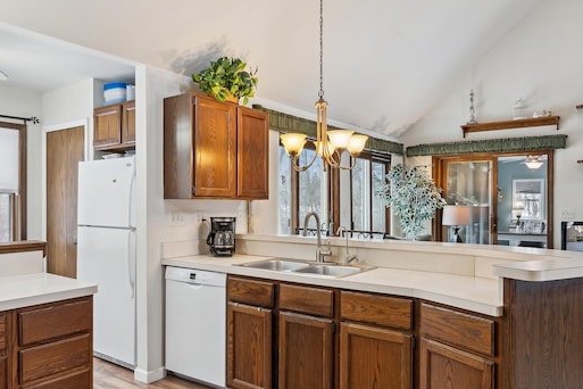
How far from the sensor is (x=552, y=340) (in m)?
2.08

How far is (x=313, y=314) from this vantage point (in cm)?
269

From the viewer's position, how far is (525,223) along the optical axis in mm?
6726

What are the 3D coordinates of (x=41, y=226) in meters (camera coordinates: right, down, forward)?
(-2.63, 0.34, 4.76)

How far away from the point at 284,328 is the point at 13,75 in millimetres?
3440

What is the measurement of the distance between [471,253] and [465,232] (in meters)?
4.71

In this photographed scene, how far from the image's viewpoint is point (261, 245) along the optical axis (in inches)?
148

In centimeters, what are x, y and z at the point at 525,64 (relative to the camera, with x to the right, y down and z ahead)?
(324, -180, 669)

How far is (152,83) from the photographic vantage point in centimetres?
348

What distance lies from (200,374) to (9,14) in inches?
101

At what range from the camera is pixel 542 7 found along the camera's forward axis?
6492 millimetres

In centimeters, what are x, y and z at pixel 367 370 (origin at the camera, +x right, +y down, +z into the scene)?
(41, 95, 250)

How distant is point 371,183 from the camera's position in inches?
274

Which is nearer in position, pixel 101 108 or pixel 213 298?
pixel 213 298

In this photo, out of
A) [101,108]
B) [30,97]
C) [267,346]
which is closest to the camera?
[267,346]

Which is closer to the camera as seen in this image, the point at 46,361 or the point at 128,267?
the point at 46,361

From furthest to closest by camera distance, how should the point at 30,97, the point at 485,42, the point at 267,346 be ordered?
the point at 485,42
the point at 30,97
the point at 267,346

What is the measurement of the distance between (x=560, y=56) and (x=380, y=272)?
5192mm

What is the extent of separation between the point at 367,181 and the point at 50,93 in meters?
4.28

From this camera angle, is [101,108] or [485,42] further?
[485,42]

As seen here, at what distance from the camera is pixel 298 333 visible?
108 inches

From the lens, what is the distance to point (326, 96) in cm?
535

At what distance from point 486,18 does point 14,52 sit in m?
5.21
